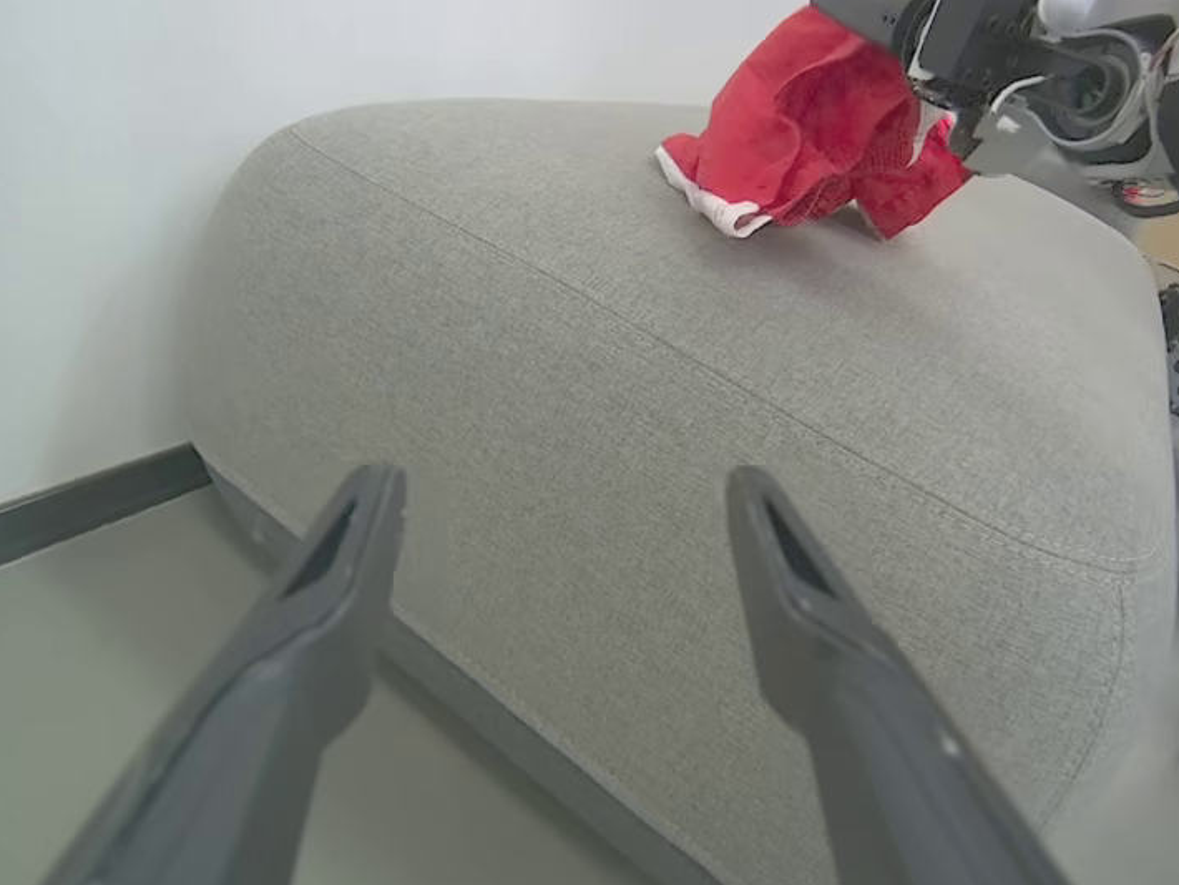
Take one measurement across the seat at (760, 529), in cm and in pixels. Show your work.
Physical size ~ 53.6 cm
Opposite edges: (182, 398), (1175, 623)
Apparent size = sqrt((1175 - 182)**2 + (623 - 398)**2) = 1018 px
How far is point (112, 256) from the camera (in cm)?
50.0
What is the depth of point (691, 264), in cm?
40.1
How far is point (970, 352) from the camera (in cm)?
39.4
